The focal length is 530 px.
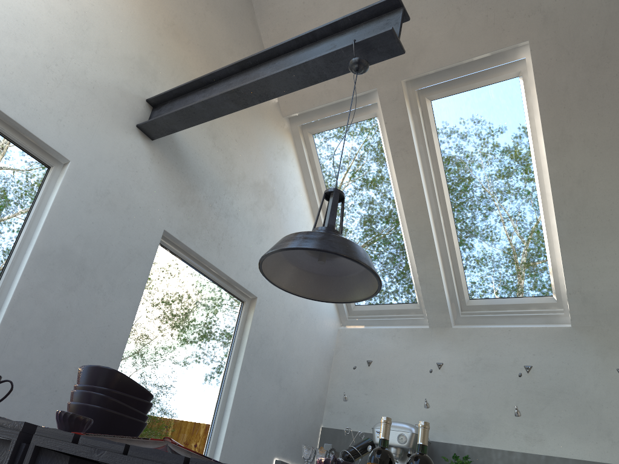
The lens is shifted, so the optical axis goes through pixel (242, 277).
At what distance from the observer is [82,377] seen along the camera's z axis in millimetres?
1464

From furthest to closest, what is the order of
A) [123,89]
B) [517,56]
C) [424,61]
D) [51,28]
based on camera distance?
[424,61], [517,56], [123,89], [51,28]

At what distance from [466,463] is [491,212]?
1752 millimetres

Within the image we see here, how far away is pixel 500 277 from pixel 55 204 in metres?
3.14

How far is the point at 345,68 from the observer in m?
2.33

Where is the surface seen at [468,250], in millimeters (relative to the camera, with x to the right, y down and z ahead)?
(1698, -202, 3993)

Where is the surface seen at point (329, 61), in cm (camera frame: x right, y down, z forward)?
(38, -94, 231)

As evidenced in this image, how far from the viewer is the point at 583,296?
3.50 meters

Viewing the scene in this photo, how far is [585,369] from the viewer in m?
3.45

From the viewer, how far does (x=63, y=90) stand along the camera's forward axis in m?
2.72

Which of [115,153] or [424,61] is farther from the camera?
[424,61]

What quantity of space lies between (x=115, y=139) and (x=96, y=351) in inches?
46.3

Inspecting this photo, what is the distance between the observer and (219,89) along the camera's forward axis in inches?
111

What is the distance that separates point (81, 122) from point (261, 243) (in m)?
1.62

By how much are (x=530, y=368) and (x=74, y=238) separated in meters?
3.09

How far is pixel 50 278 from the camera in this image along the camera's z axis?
8.46ft

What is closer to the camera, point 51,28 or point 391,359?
point 51,28

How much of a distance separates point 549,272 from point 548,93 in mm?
1230

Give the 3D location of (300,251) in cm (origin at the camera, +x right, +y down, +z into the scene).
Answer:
(21, -9, 192)

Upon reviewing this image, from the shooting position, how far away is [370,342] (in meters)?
4.48

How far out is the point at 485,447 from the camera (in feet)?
11.8

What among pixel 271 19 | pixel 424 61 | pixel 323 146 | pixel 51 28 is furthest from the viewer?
pixel 323 146
